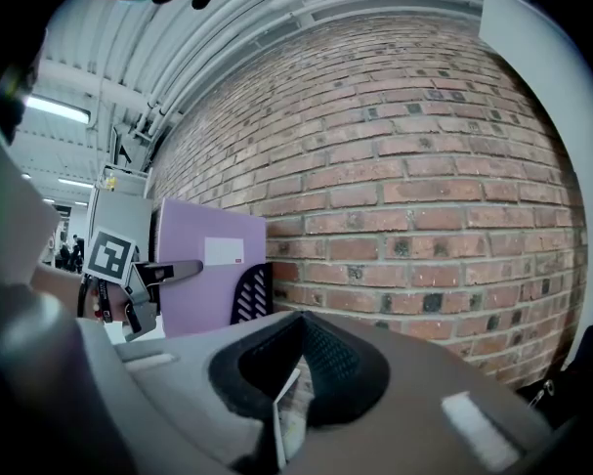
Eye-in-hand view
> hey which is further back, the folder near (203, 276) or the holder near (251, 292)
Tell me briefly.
The holder is the farther one.
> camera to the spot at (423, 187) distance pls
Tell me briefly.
The depth is 24.5 cm.
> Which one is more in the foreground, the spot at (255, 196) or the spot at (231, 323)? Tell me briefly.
That's the spot at (231, 323).
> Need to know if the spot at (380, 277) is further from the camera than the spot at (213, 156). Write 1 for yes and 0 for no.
0
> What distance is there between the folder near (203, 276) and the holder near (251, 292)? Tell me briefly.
My estimate is 12.2 cm.
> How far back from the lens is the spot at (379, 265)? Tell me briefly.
The depth is 28.2 cm.
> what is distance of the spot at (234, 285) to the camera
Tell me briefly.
Somewhere near 31.6 cm.
